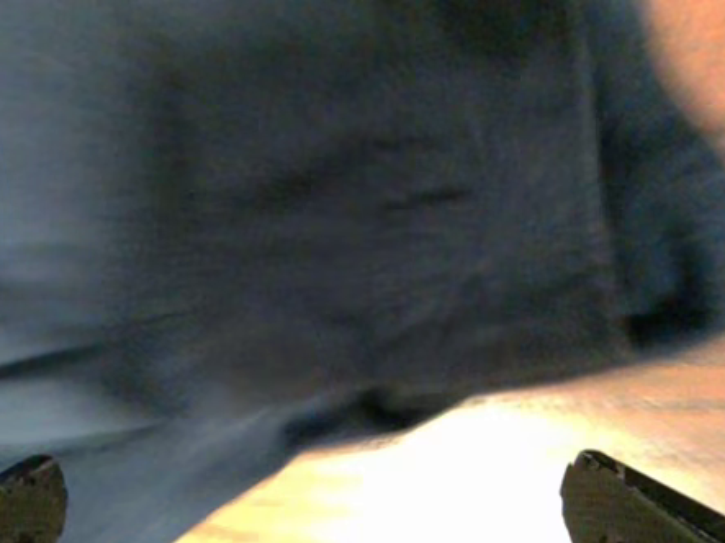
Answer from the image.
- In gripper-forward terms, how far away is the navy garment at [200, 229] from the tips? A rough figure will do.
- 7 centimetres
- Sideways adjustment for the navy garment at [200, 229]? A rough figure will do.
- Left 3 centimetres
